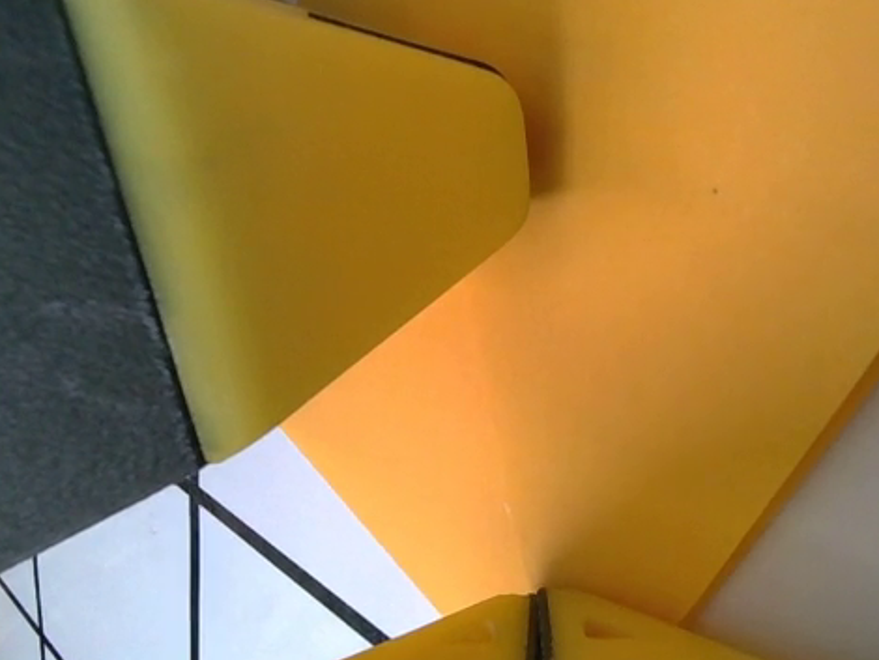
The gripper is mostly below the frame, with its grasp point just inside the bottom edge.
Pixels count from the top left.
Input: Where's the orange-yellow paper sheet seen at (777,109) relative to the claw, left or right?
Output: right
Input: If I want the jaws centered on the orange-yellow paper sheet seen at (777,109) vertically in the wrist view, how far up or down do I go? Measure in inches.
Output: up 2.5 inches
